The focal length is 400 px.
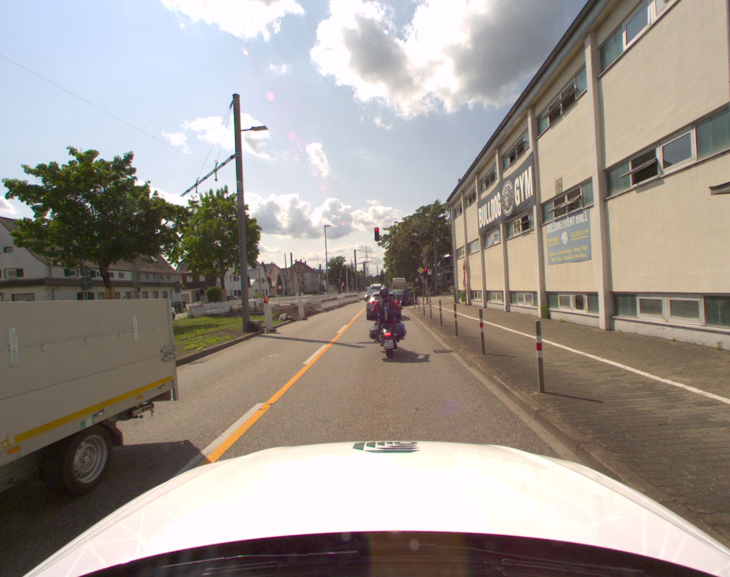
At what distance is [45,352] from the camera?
9.28ft

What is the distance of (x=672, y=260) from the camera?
26.2ft

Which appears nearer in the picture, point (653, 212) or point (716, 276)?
point (716, 276)

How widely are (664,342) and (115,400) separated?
9346 mm

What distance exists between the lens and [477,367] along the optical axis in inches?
294

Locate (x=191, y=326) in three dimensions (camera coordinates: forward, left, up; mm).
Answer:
(4830, 2075, -452)

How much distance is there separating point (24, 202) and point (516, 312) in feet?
77.9

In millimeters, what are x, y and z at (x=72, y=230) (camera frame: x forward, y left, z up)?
(21626, 15474, 3035)

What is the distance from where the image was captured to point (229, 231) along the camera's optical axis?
3873 cm

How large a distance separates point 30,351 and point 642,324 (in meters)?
10.7

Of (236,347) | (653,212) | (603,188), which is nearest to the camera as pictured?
(653,212)

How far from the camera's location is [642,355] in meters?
6.90

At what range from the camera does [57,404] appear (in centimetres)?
299

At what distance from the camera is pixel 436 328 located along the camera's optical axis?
46.3ft

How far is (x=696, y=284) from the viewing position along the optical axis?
24.1ft

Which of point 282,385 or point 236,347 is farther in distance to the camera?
point 236,347

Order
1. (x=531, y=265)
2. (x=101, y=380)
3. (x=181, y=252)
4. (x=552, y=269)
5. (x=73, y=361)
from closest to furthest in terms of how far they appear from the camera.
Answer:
(x=73, y=361) < (x=101, y=380) < (x=552, y=269) < (x=531, y=265) < (x=181, y=252)

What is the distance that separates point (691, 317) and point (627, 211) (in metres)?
2.98

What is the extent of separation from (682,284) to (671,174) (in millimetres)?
2246

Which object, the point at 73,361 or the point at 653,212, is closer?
the point at 73,361

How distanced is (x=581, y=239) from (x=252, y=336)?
39.4 feet

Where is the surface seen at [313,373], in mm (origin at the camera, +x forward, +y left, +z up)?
(7539, 977, -1595)

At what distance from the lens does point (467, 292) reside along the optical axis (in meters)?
27.5
